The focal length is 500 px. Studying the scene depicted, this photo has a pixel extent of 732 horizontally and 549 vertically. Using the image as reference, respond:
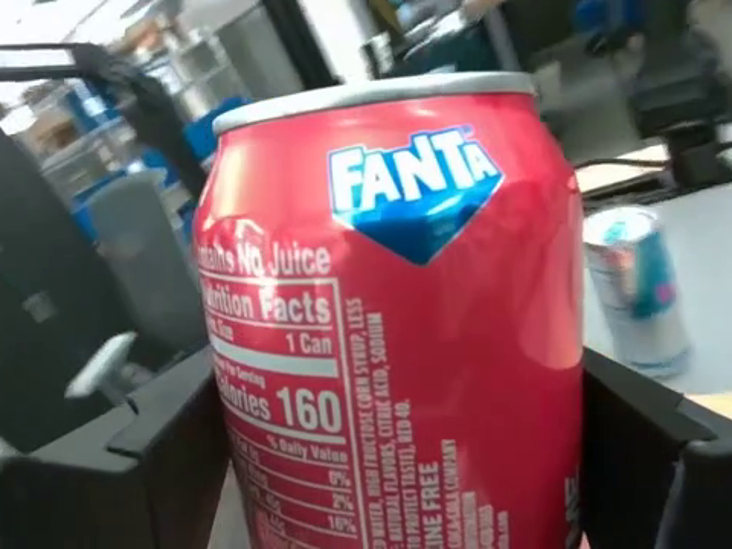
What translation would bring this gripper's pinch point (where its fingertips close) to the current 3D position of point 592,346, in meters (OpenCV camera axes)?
(0.212, 0.050, 0.375)

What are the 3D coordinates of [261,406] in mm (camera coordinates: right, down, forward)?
(-15, 19, 70)

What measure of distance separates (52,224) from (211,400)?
2.25 meters

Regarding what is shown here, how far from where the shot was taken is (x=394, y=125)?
0.06 meters

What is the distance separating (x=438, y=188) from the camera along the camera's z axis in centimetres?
6.1

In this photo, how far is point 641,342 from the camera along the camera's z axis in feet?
1.32

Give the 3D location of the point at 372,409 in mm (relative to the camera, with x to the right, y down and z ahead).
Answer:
(1, 18, 64)

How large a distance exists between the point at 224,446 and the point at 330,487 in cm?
3.4

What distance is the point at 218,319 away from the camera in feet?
0.24

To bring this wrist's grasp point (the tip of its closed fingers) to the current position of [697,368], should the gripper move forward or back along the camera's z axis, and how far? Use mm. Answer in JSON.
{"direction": "forward", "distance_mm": 306}

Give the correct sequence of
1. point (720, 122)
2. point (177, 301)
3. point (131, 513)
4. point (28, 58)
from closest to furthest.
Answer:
1. point (131, 513)
2. point (28, 58)
3. point (720, 122)
4. point (177, 301)

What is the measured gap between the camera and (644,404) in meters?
0.07

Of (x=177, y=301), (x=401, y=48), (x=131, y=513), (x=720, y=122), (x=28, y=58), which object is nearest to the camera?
(x=131, y=513)

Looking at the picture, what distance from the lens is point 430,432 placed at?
6.5cm

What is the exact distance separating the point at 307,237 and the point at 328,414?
24 millimetres

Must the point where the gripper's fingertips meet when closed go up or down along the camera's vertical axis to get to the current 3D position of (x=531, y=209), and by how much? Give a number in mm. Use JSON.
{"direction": "up", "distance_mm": 27}

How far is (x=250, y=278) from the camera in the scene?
0.215ft

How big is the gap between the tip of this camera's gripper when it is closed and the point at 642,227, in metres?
0.34

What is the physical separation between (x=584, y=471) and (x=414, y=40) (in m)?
2.88

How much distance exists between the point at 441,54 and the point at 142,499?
2.72 m

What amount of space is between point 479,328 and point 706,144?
0.63 m

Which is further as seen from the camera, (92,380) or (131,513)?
(92,380)

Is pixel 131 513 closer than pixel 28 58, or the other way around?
pixel 131 513

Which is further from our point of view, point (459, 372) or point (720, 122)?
point (720, 122)

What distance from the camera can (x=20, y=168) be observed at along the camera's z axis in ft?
6.18

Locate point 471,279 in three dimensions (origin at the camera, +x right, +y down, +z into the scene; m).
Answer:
(0.013, 0.001, 0.062)

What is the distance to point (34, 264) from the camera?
184.4 centimetres
